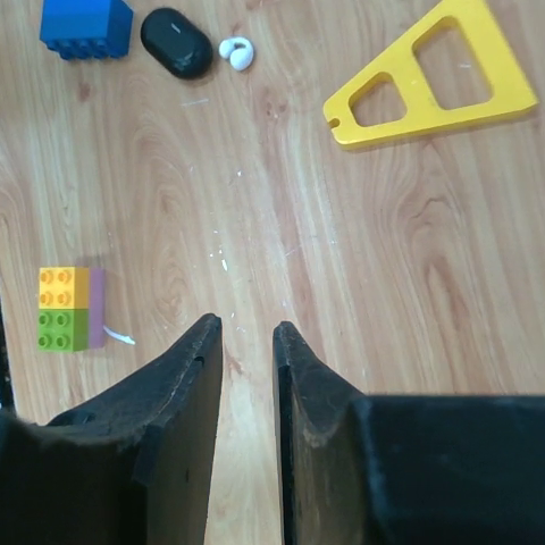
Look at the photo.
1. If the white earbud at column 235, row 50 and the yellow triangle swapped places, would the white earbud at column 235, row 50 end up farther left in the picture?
no
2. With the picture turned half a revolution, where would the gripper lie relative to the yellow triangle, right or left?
right
